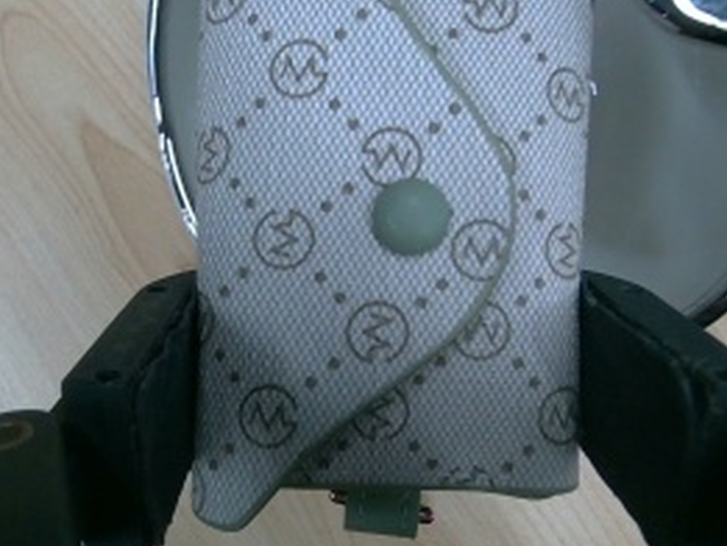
Input: Estimate depth: the grey patterned pouch at pixel <388, 218>. Use centimetres. Reply in plain English.
Output: I'd say 8.3 cm.
Input: Tell me the distance from the viewpoint to the surface at <600, 229>. Use centimetres. Reply in plain English.
Output: Looks like 13.6 cm.
Input: Estimate depth: the surface at <650, 396>. Use centimetres. Reply in plain English.
Output: Roughly 7.5 cm.
Input: How far is the surface at <508, 215> from where the picture was taken? Use centimetres. Reply in plain English.
Output: 8.4 cm from the camera.
Input: How far away from the viewer does the surface at <511, 305> sit? Use centimetres. Reply in plain English.
Output: 8.5 cm, roughly.
Input: Find the distance between the surface at <653, 516> and the camera. Use centimetres. Reply in plain English.
Output: Roughly 7.5 cm.
Input: Please report the distance between the lens and the surface at <438, 207>. Use centimetres. Reply in plain English.
Output: Maybe 8.3 cm.
